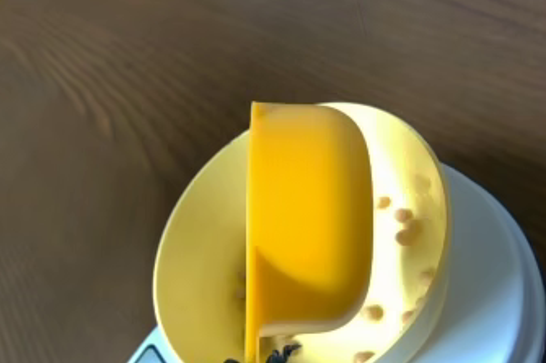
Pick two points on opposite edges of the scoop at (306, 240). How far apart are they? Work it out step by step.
Physical span ≈ 2.5 cm
Opposite edges: (248, 239), (370, 242)
Span in the image = √((370 − 248)² + (242 − 239)²) = 122 px
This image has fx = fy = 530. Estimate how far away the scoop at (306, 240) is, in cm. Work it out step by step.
Depth = focal length × physical span ÷ span in the image = 530 × 2.5 ÷ 122 = 10.9 cm
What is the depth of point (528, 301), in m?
0.188
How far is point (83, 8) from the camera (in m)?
0.606
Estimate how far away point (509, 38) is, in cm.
28.7
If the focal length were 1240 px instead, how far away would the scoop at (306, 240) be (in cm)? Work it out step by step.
Depth = focal length × physical span ÷ span in the image = 1240 × 2.5 ÷ 122 = 25.4 cm
